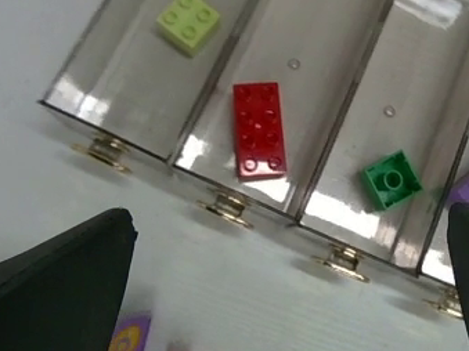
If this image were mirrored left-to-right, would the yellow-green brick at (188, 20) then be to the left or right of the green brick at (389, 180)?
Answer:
right
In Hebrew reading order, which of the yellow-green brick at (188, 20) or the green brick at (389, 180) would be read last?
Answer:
the yellow-green brick
